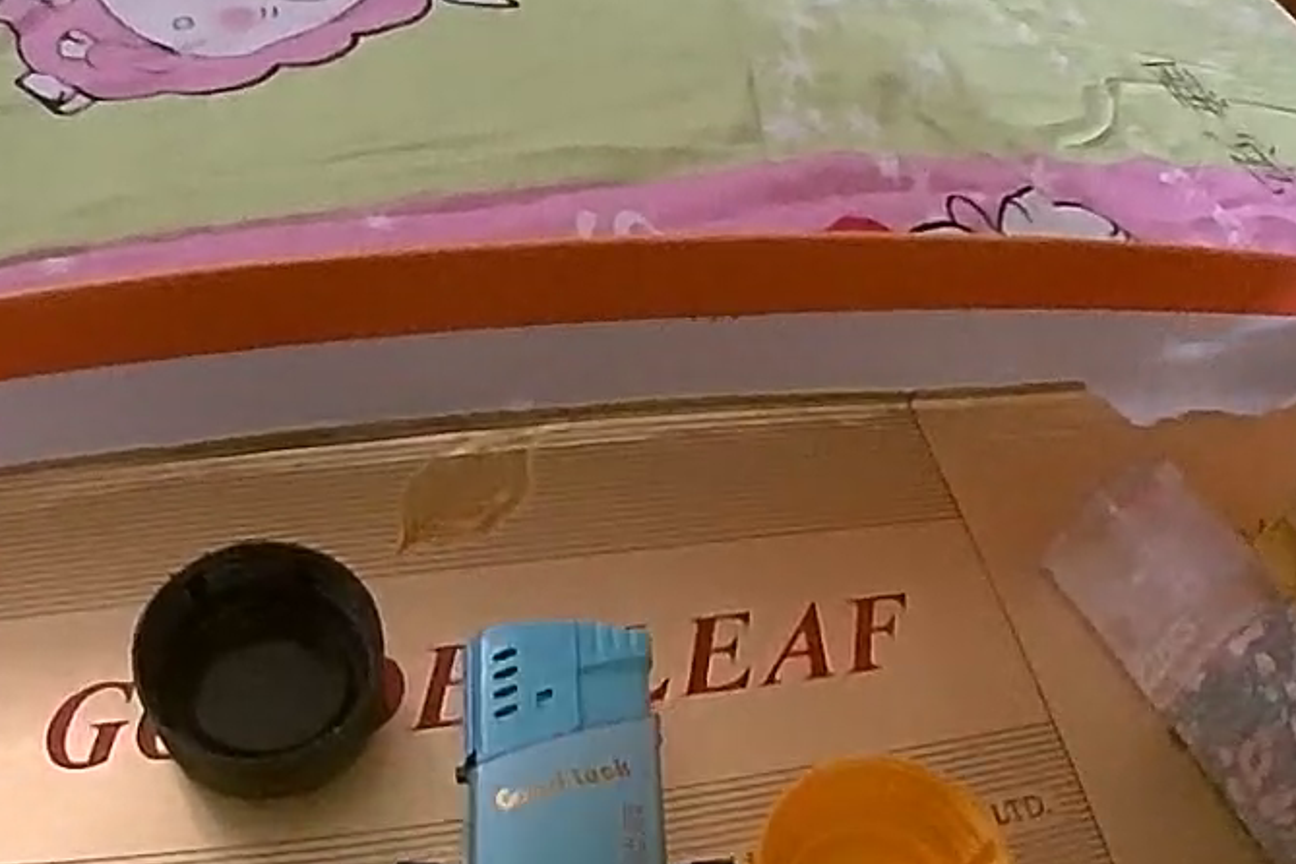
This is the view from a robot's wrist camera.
Which half of the photo could be discarded by mistake without losing the black cap located at [254, 649], right or left?
Options: right | left
right
Which vertical rule-of-thirds line is the black cap located at [254, 649] nearer to: right or left?
Options: right | left
left
